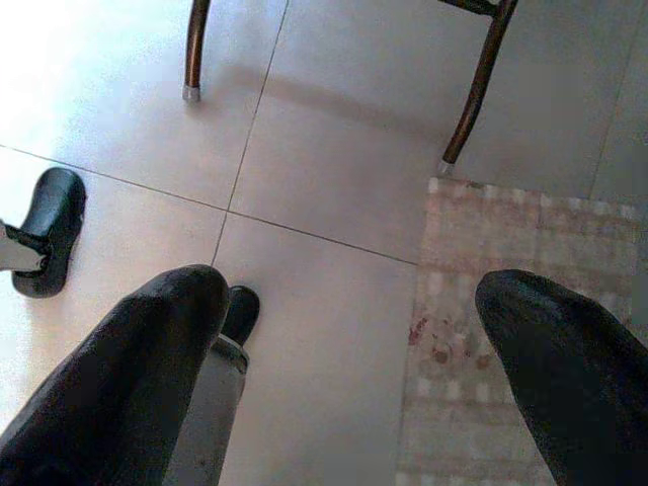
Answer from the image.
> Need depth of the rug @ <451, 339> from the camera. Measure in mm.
686 mm
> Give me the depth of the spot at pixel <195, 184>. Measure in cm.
63.8 cm
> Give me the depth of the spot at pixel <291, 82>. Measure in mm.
647 mm
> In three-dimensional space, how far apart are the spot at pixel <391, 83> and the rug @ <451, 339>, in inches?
17.0 in
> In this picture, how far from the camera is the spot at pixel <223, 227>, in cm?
64.4 cm
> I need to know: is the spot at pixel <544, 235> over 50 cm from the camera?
Yes
